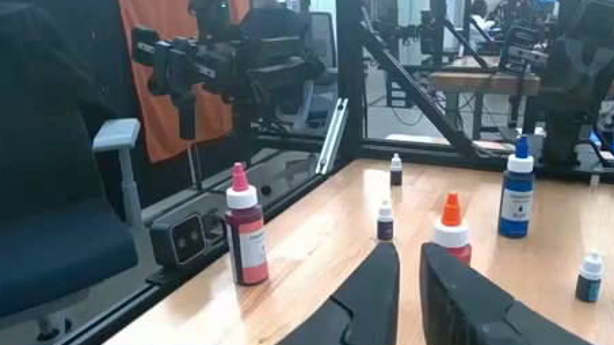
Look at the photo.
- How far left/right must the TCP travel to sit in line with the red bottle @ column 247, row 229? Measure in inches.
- left 4.9 inches
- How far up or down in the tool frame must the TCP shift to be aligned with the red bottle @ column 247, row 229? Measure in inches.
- down 4.7 inches
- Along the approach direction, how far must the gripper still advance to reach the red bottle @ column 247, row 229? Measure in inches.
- 10.8 inches
